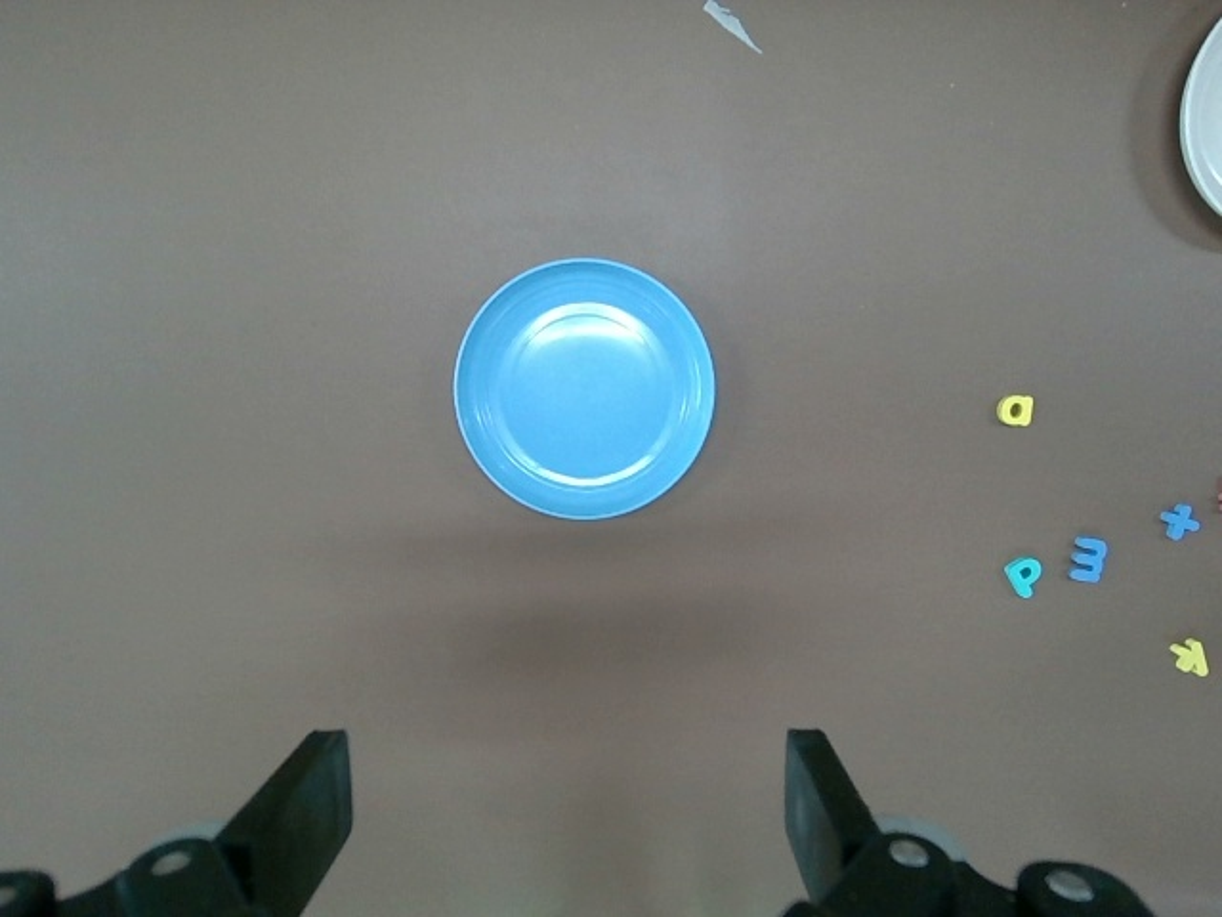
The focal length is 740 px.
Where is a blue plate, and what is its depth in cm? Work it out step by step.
Pixel: (583, 373)
Edge pixels: (584, 258), (584, 518)
Size in pixels = 518 - 258 = 260 px
Real size ≈ 19.6 cm
Distance from the camera = focal length · real size / size in pixels = 740 · 19.6 / 260 = 55.8 cm
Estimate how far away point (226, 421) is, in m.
0.580
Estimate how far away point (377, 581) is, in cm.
60.3
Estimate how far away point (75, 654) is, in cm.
60.6
